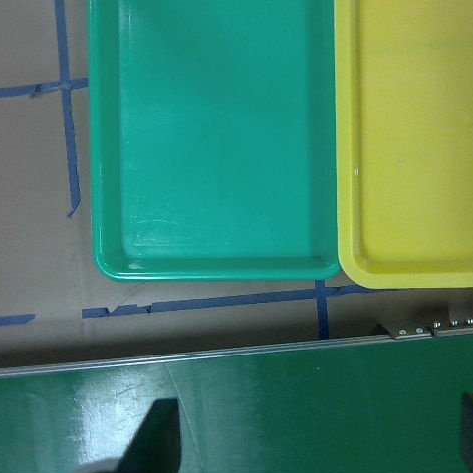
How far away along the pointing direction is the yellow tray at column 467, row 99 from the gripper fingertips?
32.1 cm
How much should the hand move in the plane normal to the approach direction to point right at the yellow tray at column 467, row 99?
right by 17.1 cm, then up by 16.3 cm
